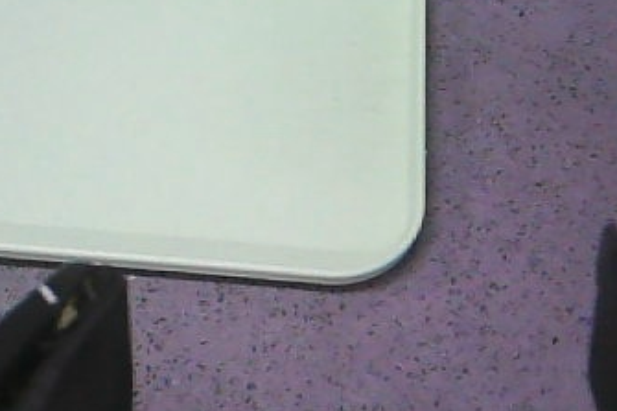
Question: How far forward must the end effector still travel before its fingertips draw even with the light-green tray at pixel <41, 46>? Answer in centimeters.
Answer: 28.3

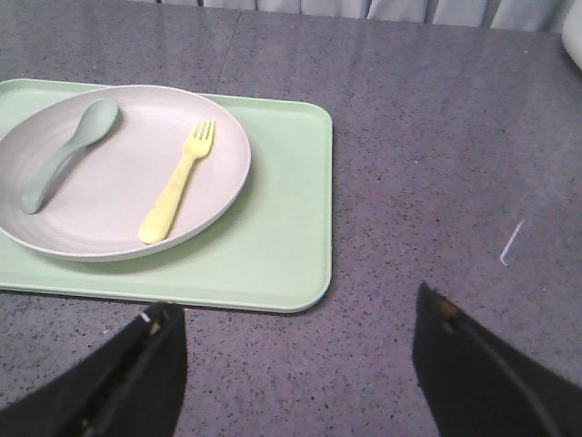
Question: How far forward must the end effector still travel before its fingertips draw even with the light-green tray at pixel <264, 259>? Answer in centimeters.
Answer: 22.9

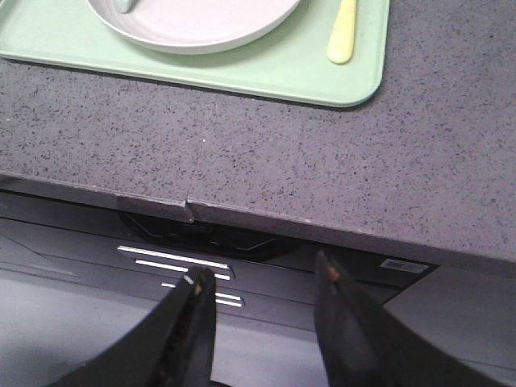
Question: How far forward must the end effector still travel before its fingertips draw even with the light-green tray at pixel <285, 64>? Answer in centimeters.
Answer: 28.3

